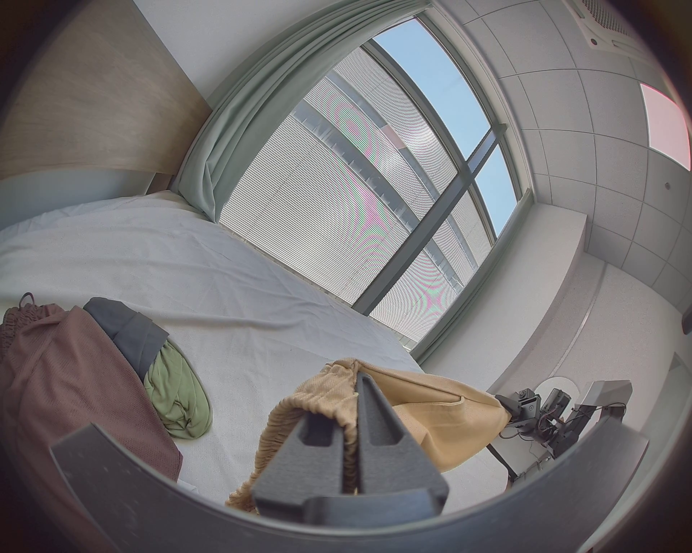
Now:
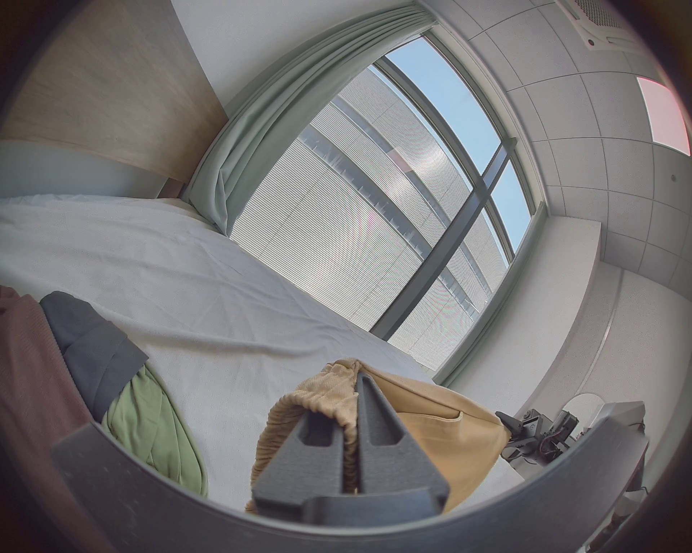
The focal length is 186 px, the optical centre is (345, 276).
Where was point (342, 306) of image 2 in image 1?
[328, 280]
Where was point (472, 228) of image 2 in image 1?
[457, 208]
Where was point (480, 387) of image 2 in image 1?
[459, 358]
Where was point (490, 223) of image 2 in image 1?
[473, 205]
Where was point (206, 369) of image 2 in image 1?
[208, 340]
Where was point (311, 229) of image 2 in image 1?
[296, 209]
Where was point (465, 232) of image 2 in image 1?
[448, 211]
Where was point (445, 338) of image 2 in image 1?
[428, 310]
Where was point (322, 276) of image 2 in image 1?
[308, 252]
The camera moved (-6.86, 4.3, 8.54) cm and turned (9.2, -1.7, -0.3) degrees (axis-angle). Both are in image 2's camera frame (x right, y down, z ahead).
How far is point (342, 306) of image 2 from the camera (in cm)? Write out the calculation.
In image 1: (328, 280)
Lens distortion: small
Corrected for the turn = (328, 280) rotated by (-9.2, 1.7, 0.3) degrees = (333, 310)
Disparity in x = 333 - 342 = -9 px, too small to triangulate
Depth ~ 132.1 cm
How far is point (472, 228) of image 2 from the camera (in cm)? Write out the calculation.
In image 1: (457, 208)
Lens distortion: too large to triangulate
Depth ~ 144.2 cm
